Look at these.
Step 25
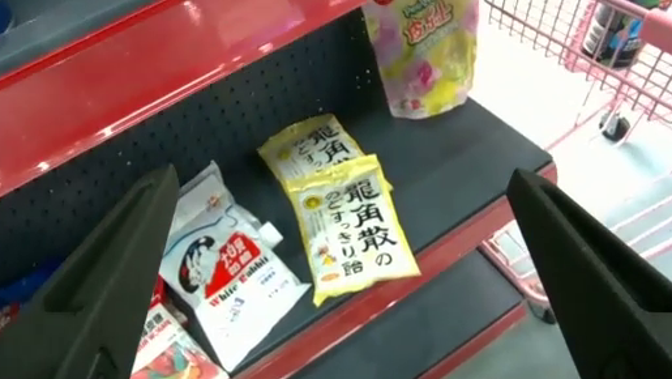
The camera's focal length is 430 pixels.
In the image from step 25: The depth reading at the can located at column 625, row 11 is 17.8 inches.
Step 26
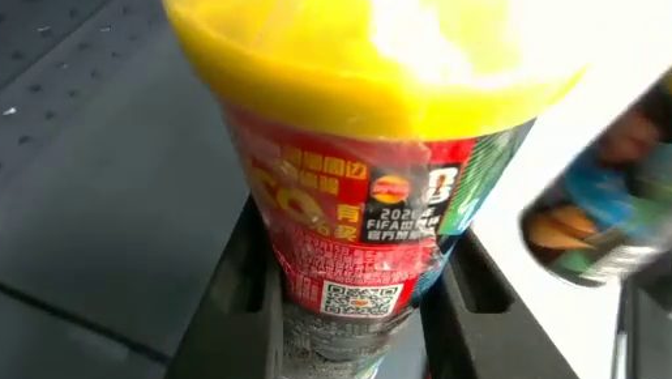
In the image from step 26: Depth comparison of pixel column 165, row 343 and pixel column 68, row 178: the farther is pixel column 68, row 178.
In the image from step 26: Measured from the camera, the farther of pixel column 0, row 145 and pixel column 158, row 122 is pixel column 158, row 122.
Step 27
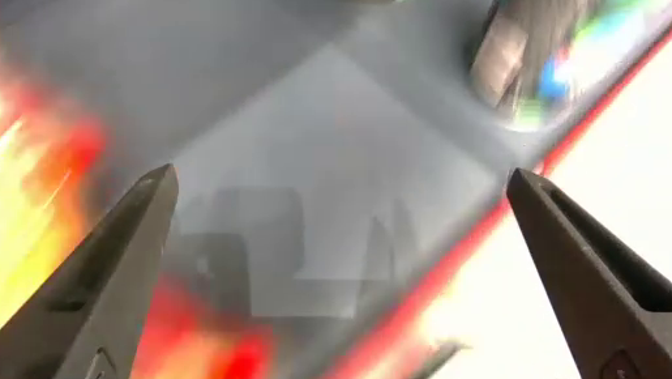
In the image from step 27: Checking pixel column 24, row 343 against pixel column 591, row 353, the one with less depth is pixel column 24, row 343.
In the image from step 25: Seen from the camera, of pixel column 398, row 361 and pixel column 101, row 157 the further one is pixel column 398, row 361.
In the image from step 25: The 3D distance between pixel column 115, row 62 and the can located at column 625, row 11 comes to 19.2 inches.
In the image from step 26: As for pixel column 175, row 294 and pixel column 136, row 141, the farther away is pixel column 136, row 141.
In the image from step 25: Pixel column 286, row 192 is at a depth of 24.4 inches.
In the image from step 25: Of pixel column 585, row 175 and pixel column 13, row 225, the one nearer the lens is pixel column 13, row 225.
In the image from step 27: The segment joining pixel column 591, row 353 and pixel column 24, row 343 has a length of 4.2 inches.
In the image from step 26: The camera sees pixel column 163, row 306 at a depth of 9.5 inches.
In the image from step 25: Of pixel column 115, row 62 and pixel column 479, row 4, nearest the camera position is pixel column 115, row 62.
